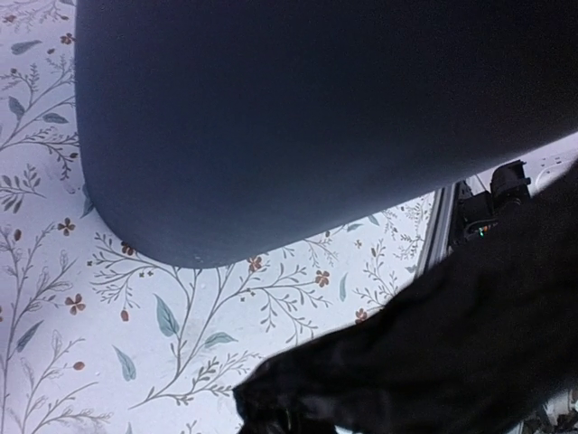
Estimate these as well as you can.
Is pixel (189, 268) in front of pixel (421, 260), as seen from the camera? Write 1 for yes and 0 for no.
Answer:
1
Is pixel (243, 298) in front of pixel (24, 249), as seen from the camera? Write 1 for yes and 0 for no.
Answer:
0
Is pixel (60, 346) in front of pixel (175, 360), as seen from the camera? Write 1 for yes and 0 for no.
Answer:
1
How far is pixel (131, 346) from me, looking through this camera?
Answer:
Approximately 7.1 inches.
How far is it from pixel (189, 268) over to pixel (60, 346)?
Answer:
Approximately 4.4 inches.
